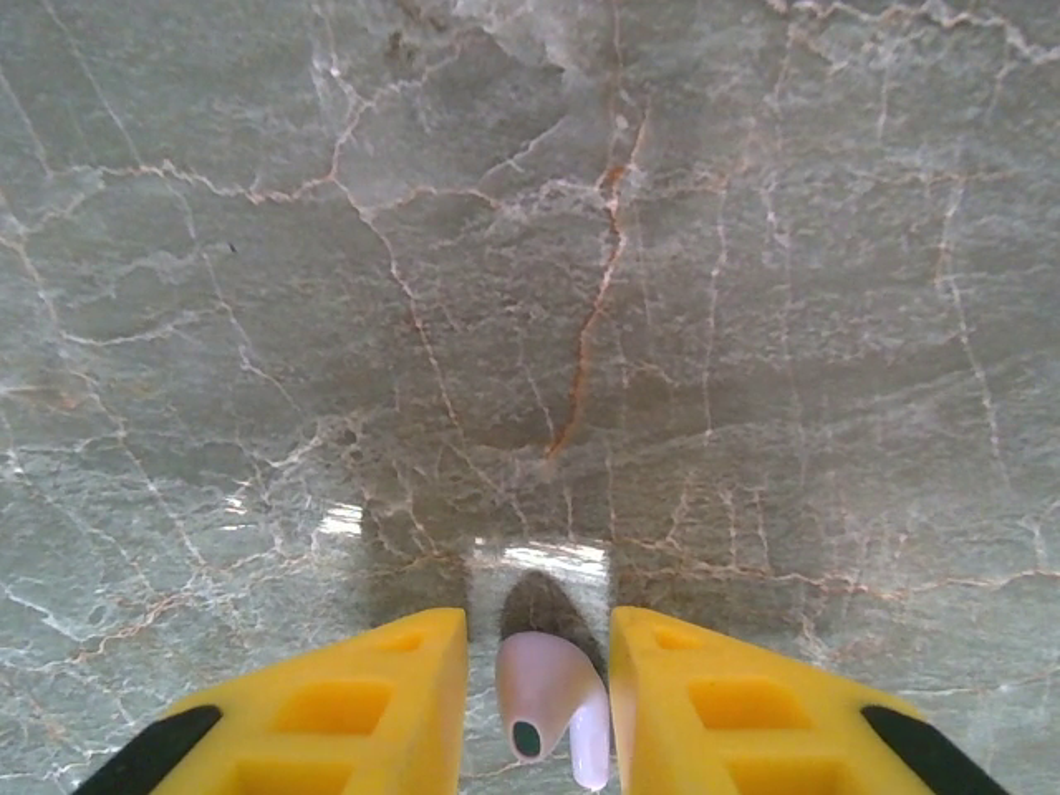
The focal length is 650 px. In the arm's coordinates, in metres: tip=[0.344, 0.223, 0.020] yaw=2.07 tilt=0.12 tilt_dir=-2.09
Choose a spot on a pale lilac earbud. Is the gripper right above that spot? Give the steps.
Pale lilac earbud: pixel (550, 704)
Where the gripper would land: (539, 635)
Offset right in the image ≈ 0.002 m
Offset up in the image ≈ -0.003 m
Image right, in the arm's axes = (cos(yaw), sin(yaw)) = (cos(2.07), sin(2.07)) = (-0.479, 0.878)
Image up, in the arm's axes = (-sin(yaw), cos(yaw)) = (-0.878, -0.479)
Move = offset right × image right + offset up × image up = 0.002 × (-0.479, 0.878) + (-0.003) × (-0.878, -0.479) = (0.002, 0.003) m
Target = tip + move = (0.344, 0.223) + (0.002, 0.003) = (0.346, 0.226) m
Length of the move = √(0.002² + 0.003²) = 0.004 m
Lined up (within 0.02 m)? 0.004 < 0.02, so yes
